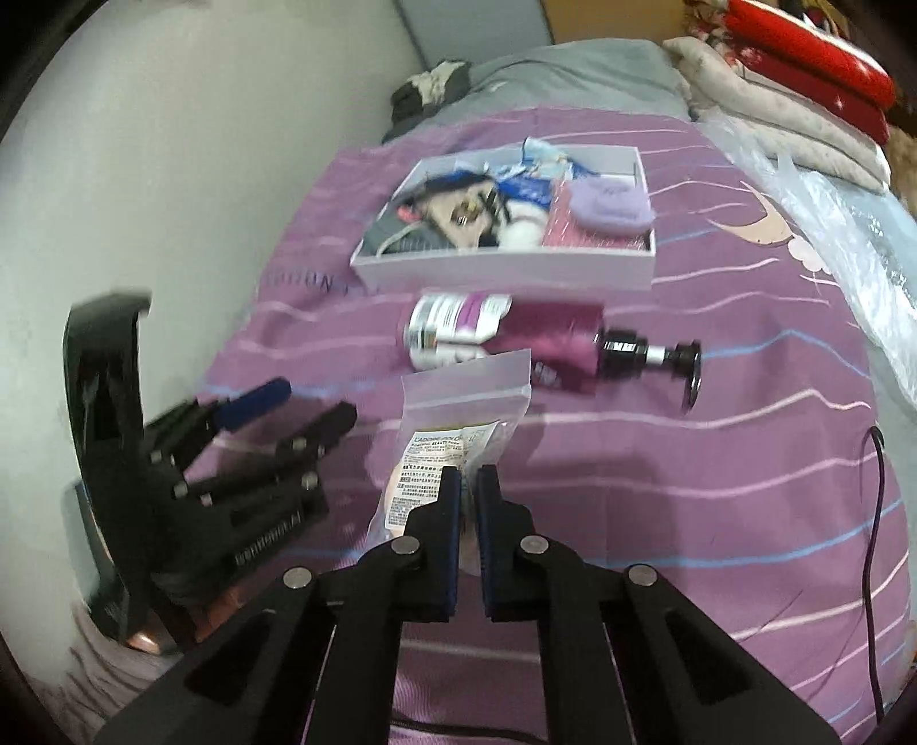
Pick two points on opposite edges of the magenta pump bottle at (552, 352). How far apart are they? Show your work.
True size ~ 5.1 cm
Edges: (547, 386), (560, 301)
Size in the image = sqrt((560 - 547)**2 + (386 - 301)**2) = 86 px
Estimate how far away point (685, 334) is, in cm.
20.6
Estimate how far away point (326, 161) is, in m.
0.593
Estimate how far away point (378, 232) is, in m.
0.305
